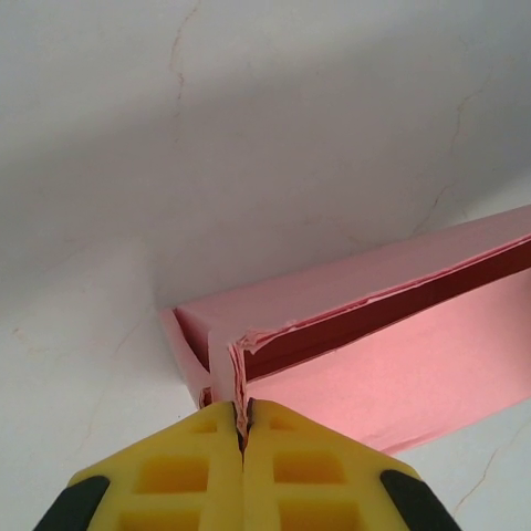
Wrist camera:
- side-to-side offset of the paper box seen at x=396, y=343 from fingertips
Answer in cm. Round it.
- Close to 4 centimetres to the right.
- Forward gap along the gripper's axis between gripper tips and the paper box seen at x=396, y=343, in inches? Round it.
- 1 inch or so.
